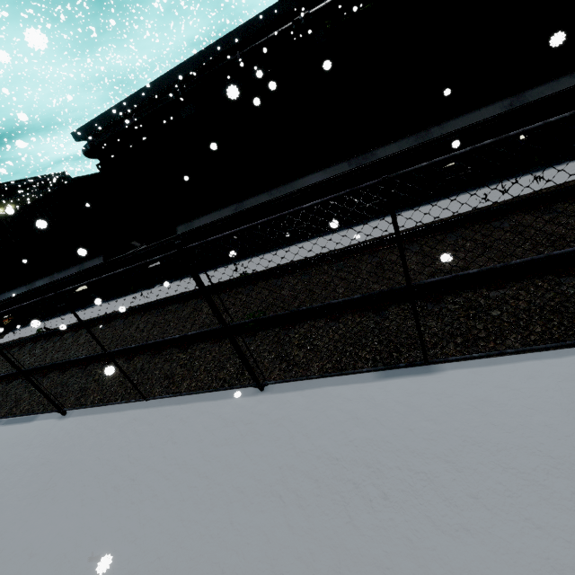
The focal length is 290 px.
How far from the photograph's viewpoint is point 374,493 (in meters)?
2.48

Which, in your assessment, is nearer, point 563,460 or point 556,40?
point 563,460

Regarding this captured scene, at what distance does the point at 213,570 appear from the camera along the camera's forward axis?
2607 mm

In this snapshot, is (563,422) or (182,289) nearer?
(563,422)

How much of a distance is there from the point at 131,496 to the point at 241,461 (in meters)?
1.57

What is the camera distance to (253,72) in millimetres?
14695

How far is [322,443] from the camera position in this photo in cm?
305

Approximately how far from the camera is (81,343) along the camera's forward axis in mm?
8062

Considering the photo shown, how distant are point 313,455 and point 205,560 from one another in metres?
1.35

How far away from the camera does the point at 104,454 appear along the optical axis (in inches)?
170

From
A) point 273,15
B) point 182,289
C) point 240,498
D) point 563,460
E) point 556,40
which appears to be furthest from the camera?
point 273,15

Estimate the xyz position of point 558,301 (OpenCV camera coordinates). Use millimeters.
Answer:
(2992, 154, 3176)

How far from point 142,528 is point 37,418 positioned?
4050 mm

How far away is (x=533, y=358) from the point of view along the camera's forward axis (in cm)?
284

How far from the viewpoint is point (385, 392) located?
3143 mm

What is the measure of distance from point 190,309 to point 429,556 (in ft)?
20.6

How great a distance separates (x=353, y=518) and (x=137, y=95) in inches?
1174

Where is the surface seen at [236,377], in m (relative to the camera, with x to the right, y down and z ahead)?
(-0.75, 1.34, 4.26)

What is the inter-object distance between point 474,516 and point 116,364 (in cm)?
447

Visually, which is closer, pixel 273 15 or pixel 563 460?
pixel 563 460

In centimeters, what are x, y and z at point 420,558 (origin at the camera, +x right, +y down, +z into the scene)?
(96, 196, 208)

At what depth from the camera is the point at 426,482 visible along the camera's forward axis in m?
2.34

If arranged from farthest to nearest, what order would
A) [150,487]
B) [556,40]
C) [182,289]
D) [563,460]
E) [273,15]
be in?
[273,15] > [182,289] > [556,40] > [150,487] > [563,460]
